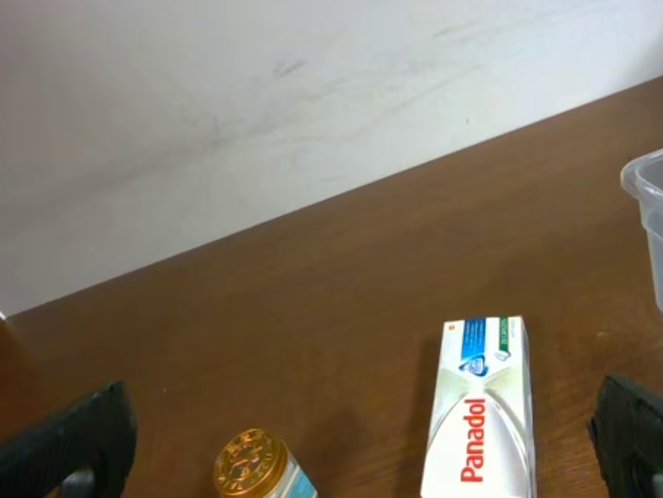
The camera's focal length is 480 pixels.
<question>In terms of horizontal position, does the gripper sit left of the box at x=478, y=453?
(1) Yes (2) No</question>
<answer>(1)</answer>
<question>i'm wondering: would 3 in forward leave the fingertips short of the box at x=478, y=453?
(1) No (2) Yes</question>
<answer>(2)</answer>
